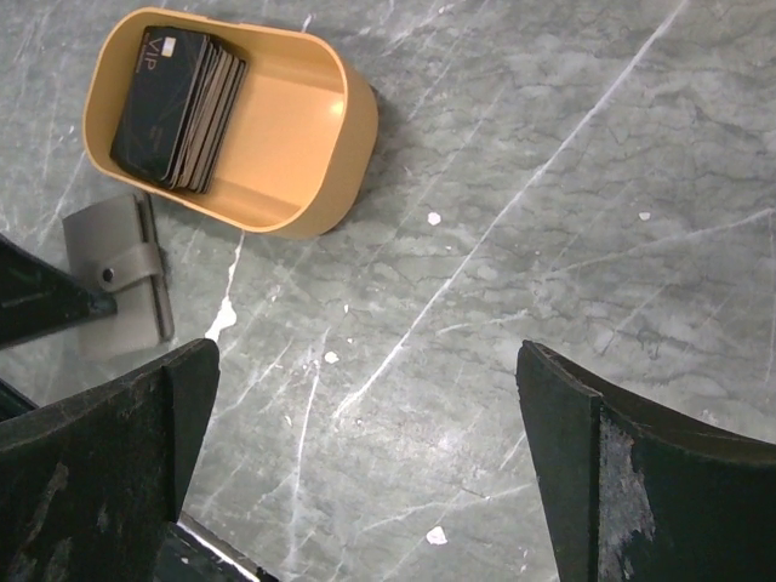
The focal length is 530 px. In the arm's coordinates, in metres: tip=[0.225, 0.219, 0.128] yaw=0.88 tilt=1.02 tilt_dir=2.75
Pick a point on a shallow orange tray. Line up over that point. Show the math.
Shallow orange tray: at (300, 138)
Spot straight below the gripper: (482, 345)
Offset right in the image ≈ -0.102 m
Offset up in the image ≈ 0.118 m
Image right, in the arm's axes = (cos(yaw), sin(yaw)) = (cos(0.88), sin(0.88)) = (0.637, 0.771)
Image up, in the arm's axes = (-sin(yaw), cos(yaw)) = (-0.771, 0.637)
Move = offset right × image right + offset up × image up = -0.102 × (0.637, 0.771) + 0.118 × (-0.771, 0.637) = (-0.156, -0.003) m
Goal = tip + move = (0.225, 0.219) + (-0.156, -0.003) = (0.069, 0.216) m
Distance to move = √((-0.156)² + (-0.003)²) = 0.156 m
Already lined up (within 0.02 m)? 0.156 ≥ 0.02, so no
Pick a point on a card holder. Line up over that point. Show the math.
Card holder: at (114, 257)
Spot straight below the gripper: (482, 345)
Offset right in the image ≈ -0.246 m
Offset up in the image ≈ 0.056 m
Image right, in the arm's axes = (cos(yaw), sin(yaw)) = (cos(0.88), sin(0.88)) = (0.637, 0.771)
Image up, in the arm's axes = (-sin(yaw), cos(yaw)) = (-0.771, 0.637)
Move = offset right × image right + offset up × image up = -0.246 × (0.637, 0.771) + 0.056 × (-0.771, 0.637) = (-0.200, -0.154) m
Goal = tip + move = (0.225, 0.219) + (-0.200, -0.154) = (0.025, 0.065) m
Distance to move = √((-0.200)² + (-0.154)²) = 0.252 m
Already lined up (within 0.02 m)? 0.252 ≥ 0.02, so no
